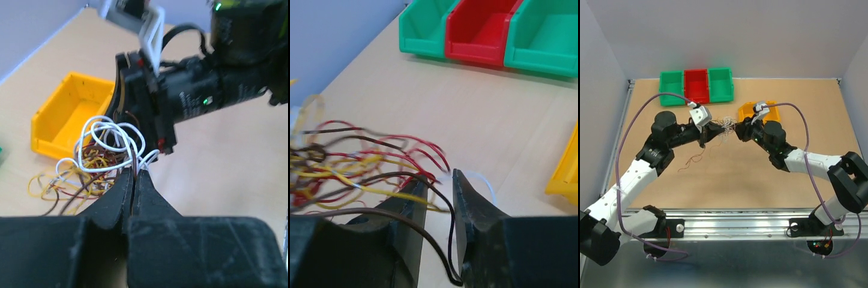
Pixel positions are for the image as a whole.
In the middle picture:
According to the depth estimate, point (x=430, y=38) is 54.2 cm from the camera.
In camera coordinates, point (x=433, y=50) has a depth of 45.2 cm.
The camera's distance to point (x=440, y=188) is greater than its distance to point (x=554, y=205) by 6.8 cm.
